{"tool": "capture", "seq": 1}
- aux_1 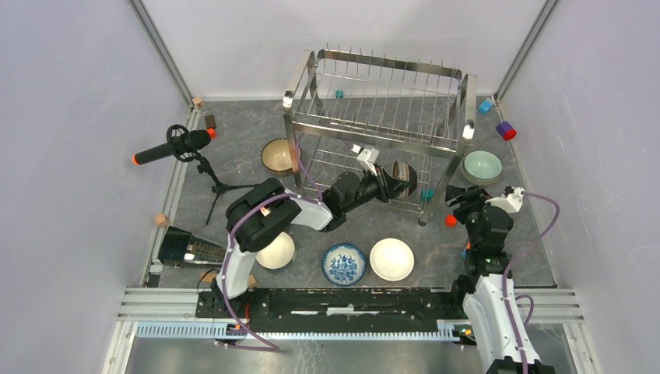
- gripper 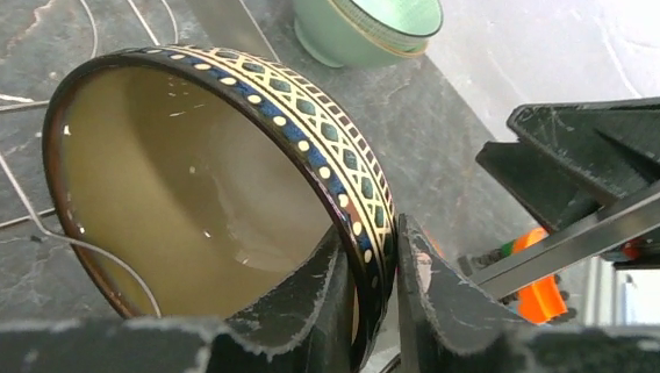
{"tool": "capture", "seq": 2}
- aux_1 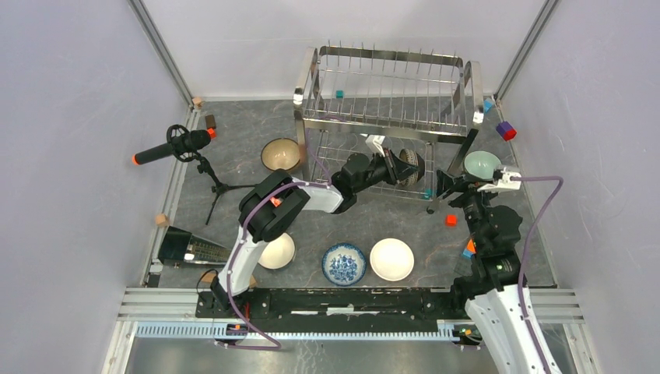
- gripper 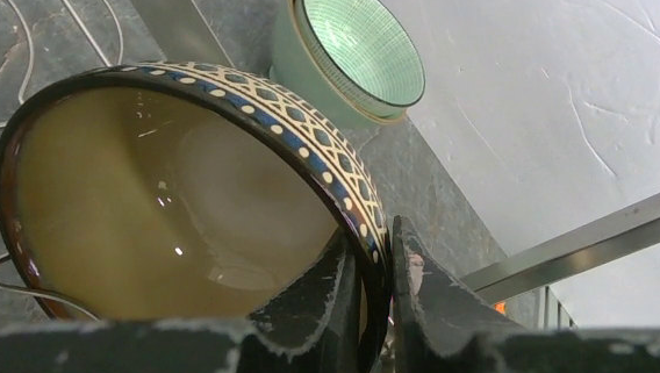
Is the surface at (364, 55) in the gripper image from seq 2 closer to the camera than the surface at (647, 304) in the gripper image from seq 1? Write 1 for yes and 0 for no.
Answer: 1
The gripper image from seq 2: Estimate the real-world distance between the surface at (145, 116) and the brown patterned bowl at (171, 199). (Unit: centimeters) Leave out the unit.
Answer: 3.2
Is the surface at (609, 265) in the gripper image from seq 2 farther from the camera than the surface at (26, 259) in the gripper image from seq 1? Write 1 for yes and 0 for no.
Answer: 1
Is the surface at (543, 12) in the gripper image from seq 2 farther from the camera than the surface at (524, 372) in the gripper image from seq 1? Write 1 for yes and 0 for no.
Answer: 1
